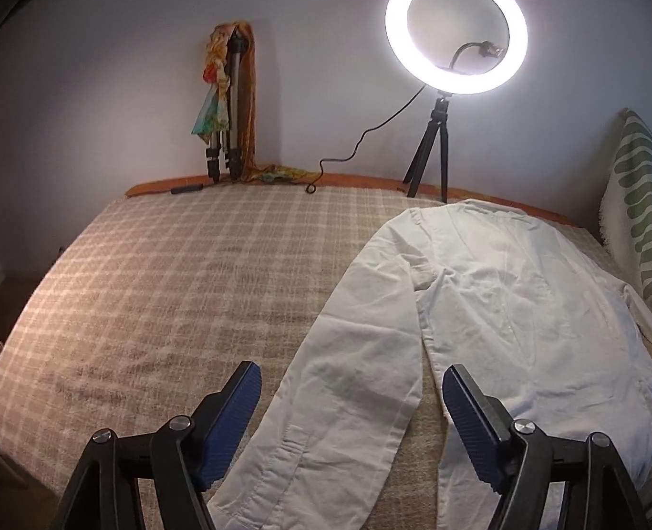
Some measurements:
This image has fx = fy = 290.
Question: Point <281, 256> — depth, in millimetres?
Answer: 380

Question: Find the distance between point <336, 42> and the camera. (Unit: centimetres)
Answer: 44.2

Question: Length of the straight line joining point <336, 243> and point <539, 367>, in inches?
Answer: 12.1

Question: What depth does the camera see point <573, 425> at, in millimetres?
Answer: 184

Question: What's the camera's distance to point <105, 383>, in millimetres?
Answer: 218

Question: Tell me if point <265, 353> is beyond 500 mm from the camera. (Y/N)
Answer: N

